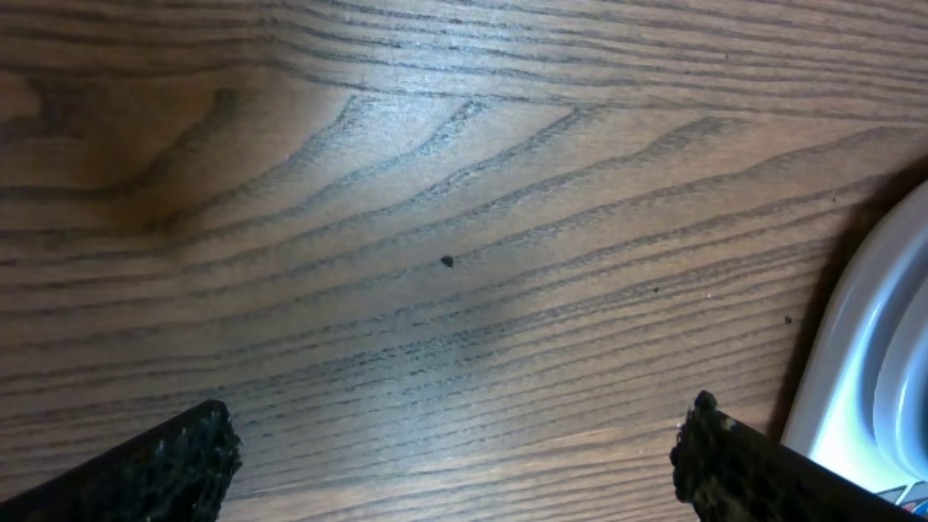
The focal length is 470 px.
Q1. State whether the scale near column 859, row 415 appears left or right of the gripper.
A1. right

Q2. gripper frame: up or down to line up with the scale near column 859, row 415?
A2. down

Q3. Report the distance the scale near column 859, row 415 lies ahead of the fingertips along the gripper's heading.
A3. 7.6 centimeters

